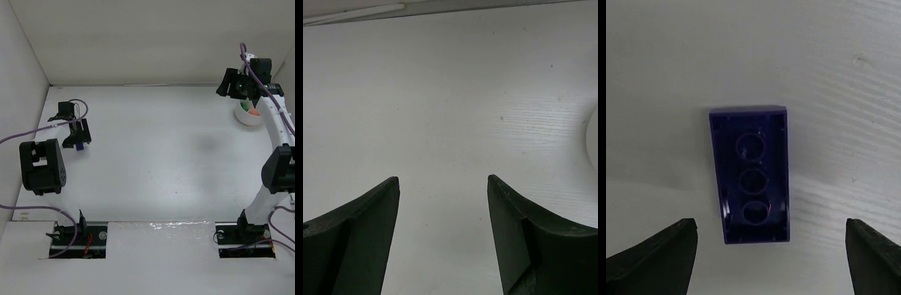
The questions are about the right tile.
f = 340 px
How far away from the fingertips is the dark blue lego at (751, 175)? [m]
Looks like 0.023 meters.
